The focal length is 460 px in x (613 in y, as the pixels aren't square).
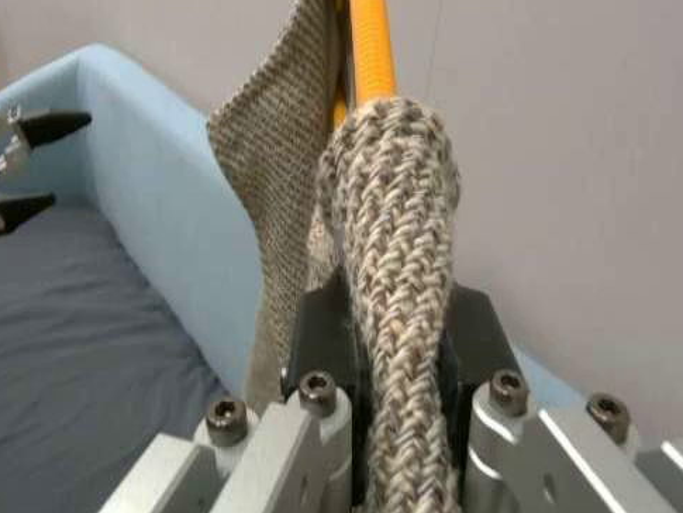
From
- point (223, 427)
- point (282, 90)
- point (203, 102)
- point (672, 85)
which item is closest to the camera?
point (223, 427)

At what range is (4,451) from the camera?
30.63 inches

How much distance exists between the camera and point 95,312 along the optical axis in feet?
3.469

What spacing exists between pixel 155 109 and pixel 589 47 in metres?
0.938

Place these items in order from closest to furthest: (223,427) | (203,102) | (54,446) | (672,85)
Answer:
(223,427) < (672,85) < (54,446) < (203,102)

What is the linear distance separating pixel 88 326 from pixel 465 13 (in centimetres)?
91.1

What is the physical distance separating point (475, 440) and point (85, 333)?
3.598 feet

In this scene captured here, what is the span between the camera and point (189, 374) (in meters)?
0.977

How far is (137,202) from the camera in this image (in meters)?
1.217

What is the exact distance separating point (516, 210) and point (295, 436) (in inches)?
24.65

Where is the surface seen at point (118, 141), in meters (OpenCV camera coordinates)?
(-0.595, -0.229, 1.230)

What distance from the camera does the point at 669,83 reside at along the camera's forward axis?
49.3cm

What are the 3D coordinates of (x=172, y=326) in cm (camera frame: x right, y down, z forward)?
(-39.9, 12.4, 107.1)

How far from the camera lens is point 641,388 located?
0.567 metres

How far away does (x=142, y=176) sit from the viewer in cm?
116.5

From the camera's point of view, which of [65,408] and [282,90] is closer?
[282,90]

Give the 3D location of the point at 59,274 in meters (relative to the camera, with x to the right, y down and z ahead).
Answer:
(-0.699, 0.033, 1.125)

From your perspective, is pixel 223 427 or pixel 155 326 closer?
pixel 223 427

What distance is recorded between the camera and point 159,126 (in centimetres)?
108.0

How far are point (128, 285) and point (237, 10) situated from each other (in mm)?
569

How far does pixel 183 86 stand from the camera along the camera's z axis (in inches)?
46.41

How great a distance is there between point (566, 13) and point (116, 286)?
104.6 centimetres
